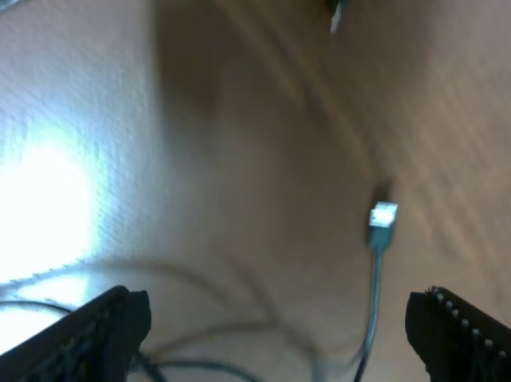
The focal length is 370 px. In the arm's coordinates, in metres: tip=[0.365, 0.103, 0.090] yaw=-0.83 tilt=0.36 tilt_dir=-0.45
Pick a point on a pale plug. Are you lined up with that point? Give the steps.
Pale plug: pixel (382, 217)
Where the gripper would land: (212, 184)
Gap right in the image ≈ 0.100 m
Gap up in the image ≈ -0.030 m
Image right, in the arm's axes = (cos(yaw), sin(yaw)) = (cos(-0.83), sin(-0.83)) = (0.675, -0.738)
Image up, in the arm's axes = (-sin(yaw), cos(yaw)) = (0.738, 0.675)
Move = gap right × image right + gap up × image up = 0.100 × (0.675, -0.738) + (-0.030) × (0.738, 0.675) = (0.045, -0.094) m
Target = tip + move = (0.365, 0.103) + (0.045, -0.094) = (0.410, 0.009) m
Distance to move = √(0.045² + (-0.094)²) = 0.104 m
Lined up (within 0.02 m)? 0.104 ≥ 0.02, so no
